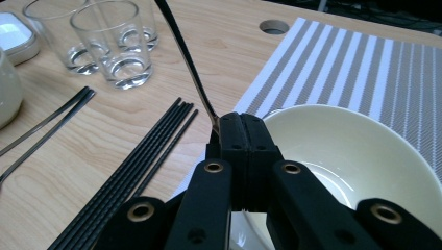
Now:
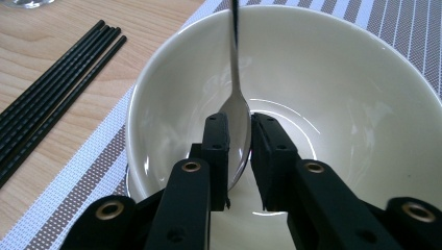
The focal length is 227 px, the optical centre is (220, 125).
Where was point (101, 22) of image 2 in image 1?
[179, 99]
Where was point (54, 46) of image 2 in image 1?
[147, 116]
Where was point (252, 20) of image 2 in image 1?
[303, 114]
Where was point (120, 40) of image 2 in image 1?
[194, 112]
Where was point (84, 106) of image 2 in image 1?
[173, 163]
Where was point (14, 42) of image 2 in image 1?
[120, 113]
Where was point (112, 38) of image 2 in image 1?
[188, 111]
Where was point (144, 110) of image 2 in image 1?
hidden
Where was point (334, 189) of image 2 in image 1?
on the gripper
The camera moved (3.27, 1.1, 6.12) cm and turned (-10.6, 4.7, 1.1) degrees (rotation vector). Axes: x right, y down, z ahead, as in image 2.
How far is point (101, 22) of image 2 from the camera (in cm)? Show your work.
Match in image 1: (179, 99)
Lens distortion: small
With the camera's turn undone = (179, 99) rotated by (10.6, -4.7, -1.1) degrees = (156, 55)
Parallax in x = 156 - 101 = 55 px
Pixels from centre = 156 - 220 = -64 px
Depth = (focal length * move right - pixels from centre * move ahead) / parallax = (227 * 3.27 - (-64) * 6.12) / 55 = (742.29 - (-391.68)) / 55 = 1133.97 / 55 = 20.6 cm
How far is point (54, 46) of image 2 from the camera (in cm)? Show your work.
Match in image 1: (147, 116)
Lens distortion: small
With the camera's turn undone = (147, 116) rotated by (10.6, -4.7, -1.1) degrees = (123, 74)
Parallax in x = 123 - 54 = 69 px
Pixels from centre = 123 - 220 = -97 px
Depth = (focal length * move right - pixels from centre * move ahead) / parallax = (227 * 3.27 - (-97) * 6.12) / 69 = (742.29 - (-593.64)) / 69 = 1335.93 / 69 = 19.4 cm
